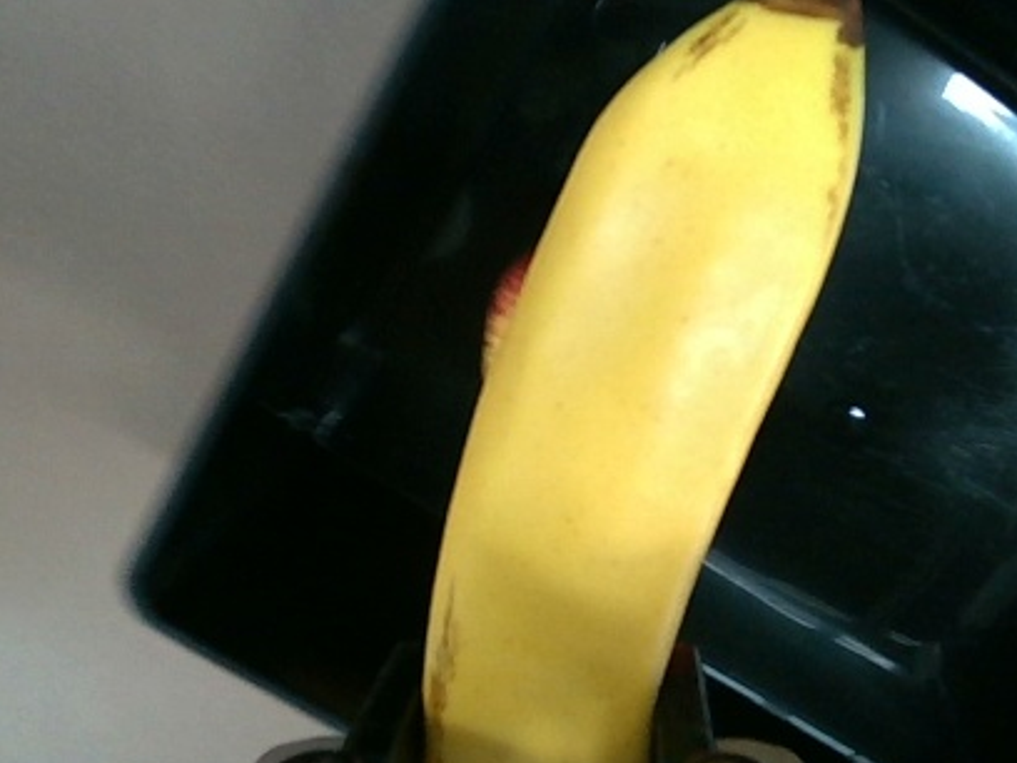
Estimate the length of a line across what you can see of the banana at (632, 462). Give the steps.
Actual size ~ 3.5 cm
Edges: (475, 416), (731, 492)
Size in pixels = sqrt((731 - 475)**2 + (492 - 416)**2) = 267 px
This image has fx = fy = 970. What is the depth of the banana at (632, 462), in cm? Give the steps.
Distance = focal length * actual size / size in pixels = 970 * 3.5 / 267 = 12.7 cm
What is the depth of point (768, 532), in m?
0.330
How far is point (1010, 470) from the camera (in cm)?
31.4
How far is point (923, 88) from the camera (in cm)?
27.6
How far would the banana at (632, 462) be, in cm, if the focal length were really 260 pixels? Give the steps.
Distance = focal length * actual size / size in pixels = 260 * 3.5 / 267 = 3.4 cm
